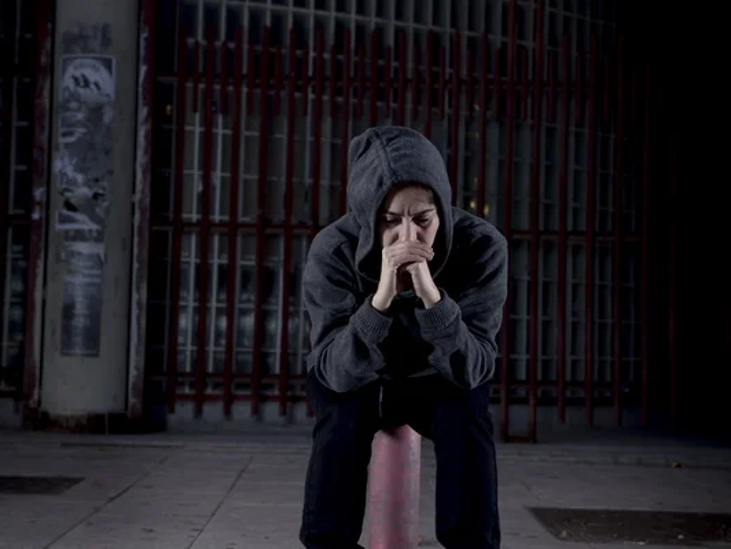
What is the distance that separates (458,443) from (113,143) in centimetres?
592

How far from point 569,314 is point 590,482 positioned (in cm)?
323

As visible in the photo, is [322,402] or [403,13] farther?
[403,13]

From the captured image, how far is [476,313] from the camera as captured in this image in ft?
8.98

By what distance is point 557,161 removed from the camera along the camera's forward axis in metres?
9.29

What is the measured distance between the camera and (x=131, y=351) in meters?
7.92

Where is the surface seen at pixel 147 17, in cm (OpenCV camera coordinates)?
(-176, -207, 793)

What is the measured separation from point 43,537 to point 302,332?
4.55 meters

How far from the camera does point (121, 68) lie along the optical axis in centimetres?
785

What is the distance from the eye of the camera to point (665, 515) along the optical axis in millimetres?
5013

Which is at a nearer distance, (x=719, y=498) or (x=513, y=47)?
(x=719, y=498)

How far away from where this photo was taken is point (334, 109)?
8.46 meters

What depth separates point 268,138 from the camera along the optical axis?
8600mm

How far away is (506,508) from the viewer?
5.09 metres

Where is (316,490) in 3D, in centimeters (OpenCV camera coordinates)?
(-13, 56, 257)

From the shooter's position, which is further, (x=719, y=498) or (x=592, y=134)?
(x=592, y=134)

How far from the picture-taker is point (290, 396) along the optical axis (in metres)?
8.11

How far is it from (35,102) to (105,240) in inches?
50.8

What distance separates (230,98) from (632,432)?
4649 millimetres

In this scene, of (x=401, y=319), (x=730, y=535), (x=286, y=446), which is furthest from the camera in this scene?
(x=286, y=446)

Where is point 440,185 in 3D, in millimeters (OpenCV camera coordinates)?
(199, -237, 2618)

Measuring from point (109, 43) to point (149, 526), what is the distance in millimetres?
4688

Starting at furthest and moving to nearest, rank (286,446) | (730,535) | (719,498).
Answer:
(286,446)
(719,498)
(730,535)
